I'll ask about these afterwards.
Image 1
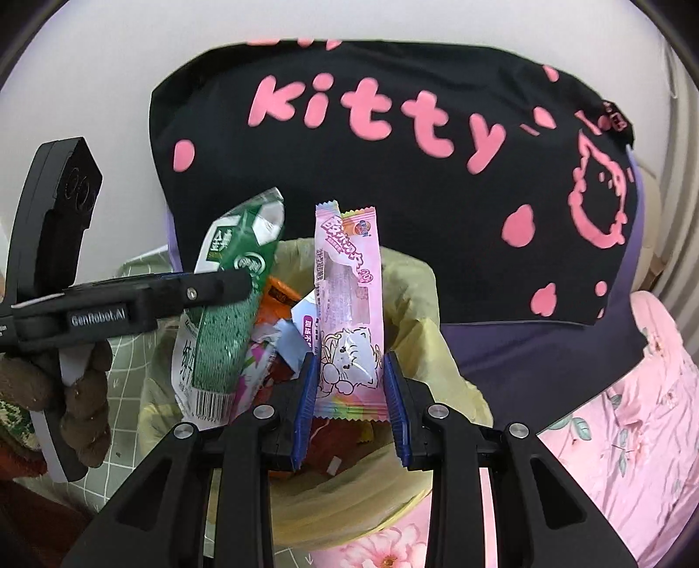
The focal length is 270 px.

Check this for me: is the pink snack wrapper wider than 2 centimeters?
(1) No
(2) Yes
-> 2
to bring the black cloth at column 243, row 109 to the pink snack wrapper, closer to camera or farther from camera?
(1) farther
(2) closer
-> 2
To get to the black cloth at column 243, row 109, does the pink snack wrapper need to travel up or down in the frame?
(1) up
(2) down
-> 1
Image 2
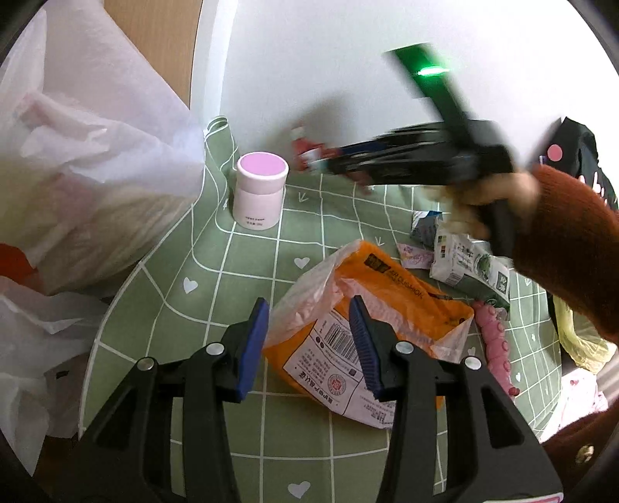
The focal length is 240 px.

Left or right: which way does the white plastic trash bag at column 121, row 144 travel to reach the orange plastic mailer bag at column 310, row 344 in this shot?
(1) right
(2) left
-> 1
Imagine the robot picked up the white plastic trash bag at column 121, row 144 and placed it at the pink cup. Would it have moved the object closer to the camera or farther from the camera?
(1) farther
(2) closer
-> 1
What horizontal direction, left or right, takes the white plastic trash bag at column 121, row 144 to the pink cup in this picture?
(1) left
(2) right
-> 2
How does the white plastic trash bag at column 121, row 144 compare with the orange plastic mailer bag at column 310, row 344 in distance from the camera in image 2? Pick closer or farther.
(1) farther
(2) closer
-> 2
